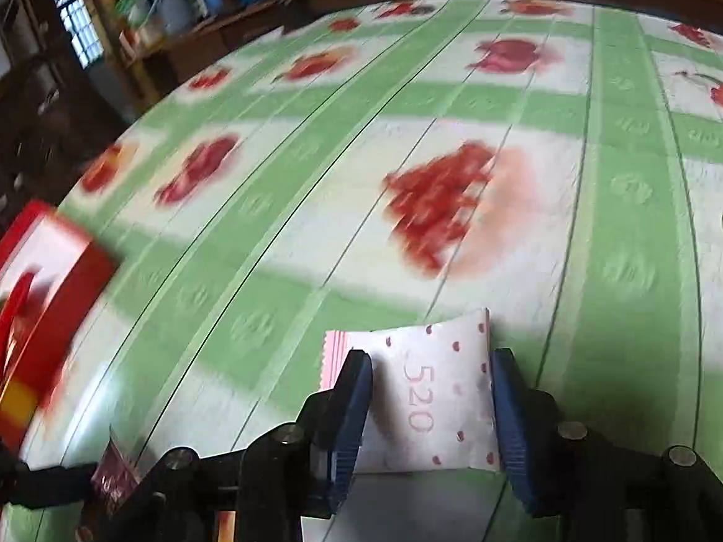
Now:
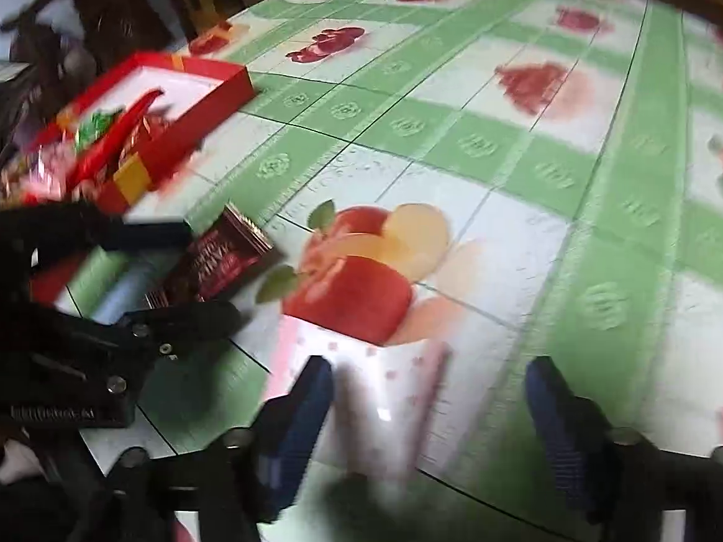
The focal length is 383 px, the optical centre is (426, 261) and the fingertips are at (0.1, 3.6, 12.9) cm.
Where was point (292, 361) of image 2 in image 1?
out of view
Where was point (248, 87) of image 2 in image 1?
[107, 259]
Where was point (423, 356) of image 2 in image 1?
out of view
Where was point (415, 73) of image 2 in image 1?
[276, 213]
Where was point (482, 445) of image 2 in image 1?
out of view
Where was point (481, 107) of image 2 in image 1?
[356, 271]
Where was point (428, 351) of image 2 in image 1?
out of view
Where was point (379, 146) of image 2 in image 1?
[220, 371]
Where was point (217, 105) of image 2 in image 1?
[75, 294]
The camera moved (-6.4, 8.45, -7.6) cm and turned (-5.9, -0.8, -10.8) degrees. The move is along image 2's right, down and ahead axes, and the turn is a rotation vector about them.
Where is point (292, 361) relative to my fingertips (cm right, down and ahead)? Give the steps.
Same point in image 1: out of view, so can't triangulate
Depth by eye: about 14.1 cm
Right of the camera: about -5.3 cm
Down from the camera: about 3.9 cm
From the fingertips = (right, down, depth) - fingertips = (-5.3, 3.9, 14.1) - (0.1, 3.6, 12.9) = (-5.4, 0.3, 1.2) cm
Is that point where the fingertips would close? no
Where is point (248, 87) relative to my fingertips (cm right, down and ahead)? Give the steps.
Same point in image 1: (107, 259)
Lens distortion: too large to triangulate
Depth by eye: about 26.6 cm
Right of the camera: about -14.6 cm
Down from the camera: about -14.3 cm
From the fingertips = (right, down, depth) - fingertips = (-14.6, -14.3, 26.6) - (0.1, 3.6, 12.9) = (-14.7, -17.9, 13.7) cm
Is that point where the fingertips would close? no
